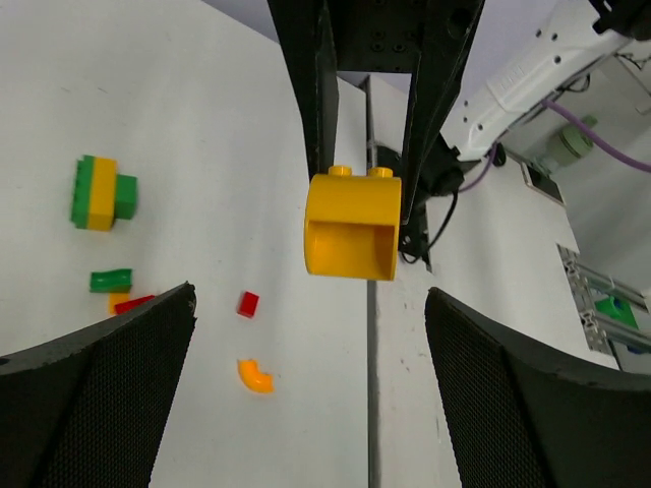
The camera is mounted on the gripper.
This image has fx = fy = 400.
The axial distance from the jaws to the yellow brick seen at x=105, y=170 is 0.212 m.
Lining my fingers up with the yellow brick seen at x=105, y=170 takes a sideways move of 0.206 m left.
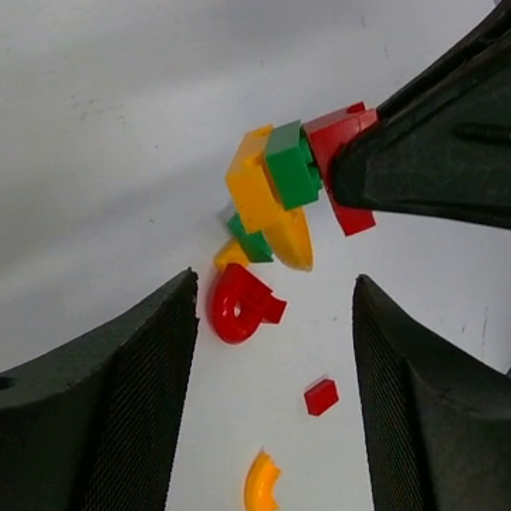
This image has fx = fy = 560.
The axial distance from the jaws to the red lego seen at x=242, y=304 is 0.093 m.
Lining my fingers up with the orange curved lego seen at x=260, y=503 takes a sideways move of 0.015 m left.
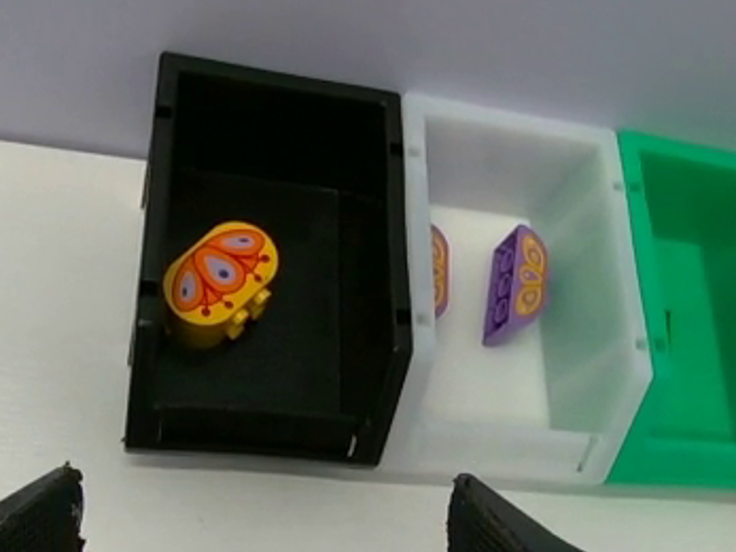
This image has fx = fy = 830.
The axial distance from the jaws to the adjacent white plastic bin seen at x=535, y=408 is 0.204 m.
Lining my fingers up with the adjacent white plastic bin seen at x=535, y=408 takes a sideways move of 0.137 m right.
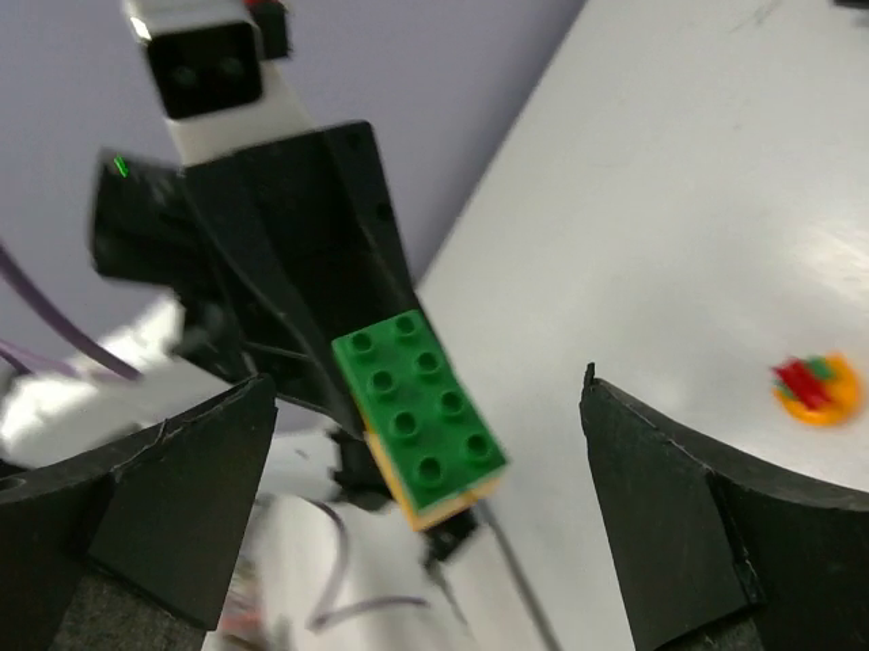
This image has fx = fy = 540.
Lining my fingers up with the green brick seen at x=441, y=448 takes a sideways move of 0.004 m right.
